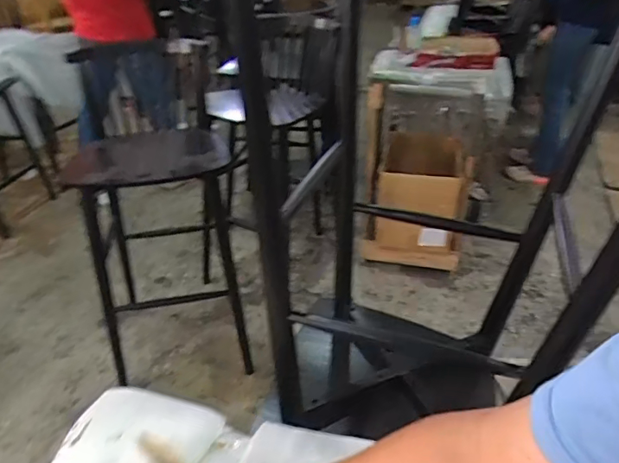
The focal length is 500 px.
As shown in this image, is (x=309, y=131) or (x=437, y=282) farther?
(x=309, y=131)

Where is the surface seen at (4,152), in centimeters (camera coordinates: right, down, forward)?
(-151.9, -39.4, 248.5)

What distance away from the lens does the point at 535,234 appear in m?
0.894

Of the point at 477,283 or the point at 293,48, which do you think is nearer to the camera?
the point at 293,48

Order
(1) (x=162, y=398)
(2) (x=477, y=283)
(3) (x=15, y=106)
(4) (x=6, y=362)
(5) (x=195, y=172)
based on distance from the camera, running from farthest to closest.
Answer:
(3) (x=15, y=106) > (2) (x=477, y=283) > (4) (x=6, y=362) > (5) (x=195, y=172) > (1) (x=162, y=398)

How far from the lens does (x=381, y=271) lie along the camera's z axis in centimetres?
215.3

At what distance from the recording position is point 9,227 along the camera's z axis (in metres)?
2.294

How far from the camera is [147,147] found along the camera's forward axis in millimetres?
1363

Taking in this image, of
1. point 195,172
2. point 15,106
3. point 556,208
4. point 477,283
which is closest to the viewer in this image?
point 556,208

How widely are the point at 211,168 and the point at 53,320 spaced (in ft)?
3.635

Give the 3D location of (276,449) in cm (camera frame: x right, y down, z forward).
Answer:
(-4.5, 29.5, 67.4)

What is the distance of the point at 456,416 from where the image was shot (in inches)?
14.40

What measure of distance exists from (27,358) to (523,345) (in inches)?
68.05

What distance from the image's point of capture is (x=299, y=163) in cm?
247.6

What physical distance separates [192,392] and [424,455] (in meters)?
1.454

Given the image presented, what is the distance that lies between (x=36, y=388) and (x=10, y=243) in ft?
3.124

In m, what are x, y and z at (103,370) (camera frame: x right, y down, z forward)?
(-0.684, 0.461, 1.655)

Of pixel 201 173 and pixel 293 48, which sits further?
pixel 293 48

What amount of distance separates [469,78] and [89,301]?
1786mm

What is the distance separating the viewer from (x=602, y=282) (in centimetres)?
53.0

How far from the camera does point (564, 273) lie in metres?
2.061

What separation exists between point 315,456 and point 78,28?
7.257 feet

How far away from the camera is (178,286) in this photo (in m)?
2.122
